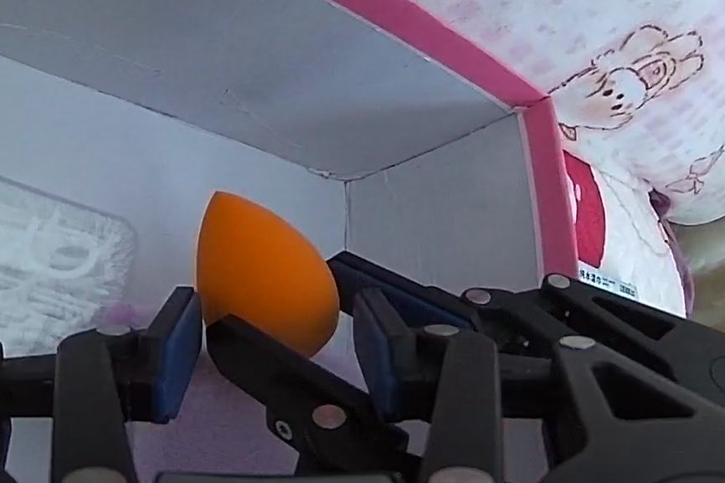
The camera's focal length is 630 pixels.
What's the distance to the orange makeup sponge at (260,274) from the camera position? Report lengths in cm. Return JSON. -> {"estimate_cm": 15.1}
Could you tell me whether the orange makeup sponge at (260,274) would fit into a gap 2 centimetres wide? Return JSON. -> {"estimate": false}
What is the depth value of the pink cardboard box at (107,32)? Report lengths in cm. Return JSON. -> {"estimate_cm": 18.8}
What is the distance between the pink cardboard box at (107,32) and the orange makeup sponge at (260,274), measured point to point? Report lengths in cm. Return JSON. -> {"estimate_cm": 9.1}
